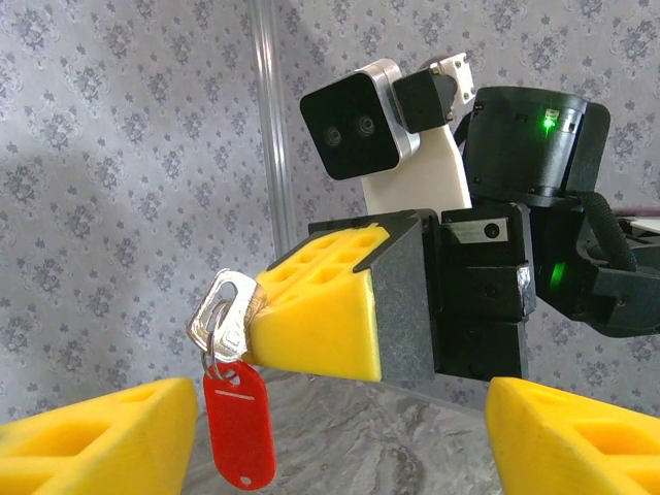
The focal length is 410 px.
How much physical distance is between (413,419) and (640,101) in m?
0.62

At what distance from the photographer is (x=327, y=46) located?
0.79 m

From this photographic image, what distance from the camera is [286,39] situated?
83.8 cm

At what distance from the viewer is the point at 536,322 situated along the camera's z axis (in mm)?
719

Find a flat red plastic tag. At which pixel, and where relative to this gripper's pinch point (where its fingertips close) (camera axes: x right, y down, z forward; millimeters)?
(239, 418), offset (-30, 16, 28)

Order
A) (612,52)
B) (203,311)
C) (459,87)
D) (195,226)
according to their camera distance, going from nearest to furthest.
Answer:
1. (203,311)
2. (459,87)
3. (612,52)
4. (195,226)

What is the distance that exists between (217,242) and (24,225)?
1.098 ft

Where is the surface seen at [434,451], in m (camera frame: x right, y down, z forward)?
(0.167, 0.340, 0.672)

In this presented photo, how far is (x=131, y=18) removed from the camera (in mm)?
633

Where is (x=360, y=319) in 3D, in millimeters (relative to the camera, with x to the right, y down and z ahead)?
(7, 21, 119)

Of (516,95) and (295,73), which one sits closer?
(516,95)

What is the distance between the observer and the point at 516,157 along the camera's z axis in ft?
0.68

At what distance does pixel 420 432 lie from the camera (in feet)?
2.35

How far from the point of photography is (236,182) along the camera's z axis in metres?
0.85

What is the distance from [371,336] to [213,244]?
741mm

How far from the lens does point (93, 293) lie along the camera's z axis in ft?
2.05

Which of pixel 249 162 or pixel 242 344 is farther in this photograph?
pixel 249 162

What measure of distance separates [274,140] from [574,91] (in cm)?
57.6
